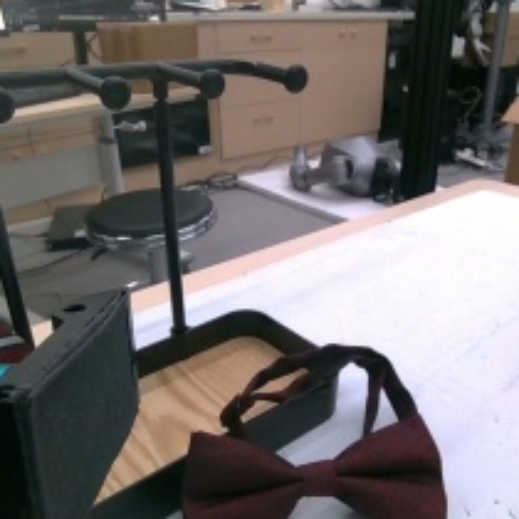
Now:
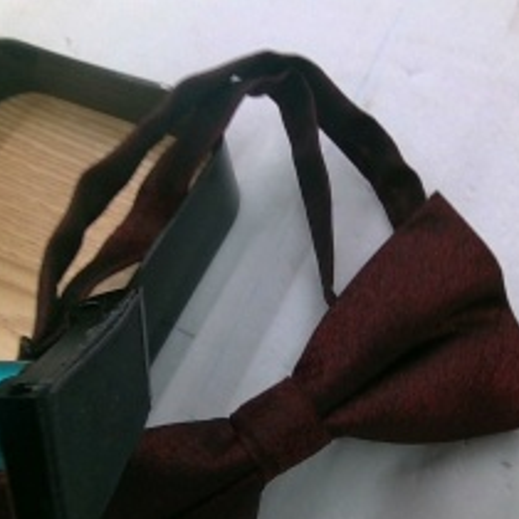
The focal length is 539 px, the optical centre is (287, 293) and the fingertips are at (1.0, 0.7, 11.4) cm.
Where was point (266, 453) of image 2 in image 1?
[309, 478]
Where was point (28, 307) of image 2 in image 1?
[218, 411]
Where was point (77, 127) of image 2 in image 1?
[271, 356]
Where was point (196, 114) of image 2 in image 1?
[323, 362]
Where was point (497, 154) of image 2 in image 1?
[472, 437]
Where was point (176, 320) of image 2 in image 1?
[282, 447]
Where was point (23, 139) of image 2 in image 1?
[245, 353]
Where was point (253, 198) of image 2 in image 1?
[340, 414]
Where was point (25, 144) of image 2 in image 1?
[245, 355]
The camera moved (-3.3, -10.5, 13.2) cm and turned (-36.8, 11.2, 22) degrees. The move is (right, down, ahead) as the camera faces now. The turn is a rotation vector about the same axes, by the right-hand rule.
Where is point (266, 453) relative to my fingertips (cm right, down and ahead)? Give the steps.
Same point in image 1: (309, 478)
Lens distortion: small
Corrected for the turn = (309, 478) rotated by (36.8, -11.2, -22) degrees = (202, 126)
Parallax in y = 126 − 453 = -327 px
Pixels from centre = 126 − 293 = -167 px
Depth = (focal length × move down − pixels from centre × move ahead) ÷ parallax = (539 × (-10.5) − (-167) × 13.2) ÷ (-327) = (-5659.5 − (-2204.4)) ÷ (-327) = -3455.1 ÷ (-327) = 10.6 cm
Right of the camera = (x − centre x) × depth ÷ focal length = (266 − 287) × 10.6 ÷ 539 = -0.4 cm
Down from the camera = (y − centre y) × depth ÷ focal length = (453 − 293) × 10.6 ÷ 539 = 3.1 cm
Offset = (right, down, depth) − fingertips = (-0.4, 3.1, 10.6) − (1.0, 0.7, 11.4) = (-1.4, 2.4, -0.8) cm
Would the fingertips close on that exact spot? no
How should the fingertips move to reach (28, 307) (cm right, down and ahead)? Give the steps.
Same point in image 1: (218, 411)
Lens distortion: small
Corrected for the turn = (218, 411) rotated by (36.8, -11.2, -22) degrees = (82, 97)
Parallax in y = 97 − 307 = -210 px
Pixels from centre = 97 − 293 = -196 px
Depth = (focal length × move down − pixels from centre × move ahead) ÷ parallax = (539 × (-10.5) − (-196) × 13.2) ÷ (-210) = (-5659.5 − (-2587.2)) ÷ (-210) = -3072.3 ÷ (-210) = 14.6 cm
Right of the camera = (x − centre x) × depth ÷ focal length = (28 − 287) × 14.6 ÷ 539 = -7.0 cm
Down from the camera = (y − centre y) × depth ÷ focal length = (307 − 293) × 14.6 ÷ 539 = 0.4 cm
Offset = (right, down, depth) − fingertips = (-7.0, 0.4, 14.6) − (1.0, 0.7, 11.4) = (-8.0, -0.3, 3.2) cm
Would the fingertips close on that exact spot? no
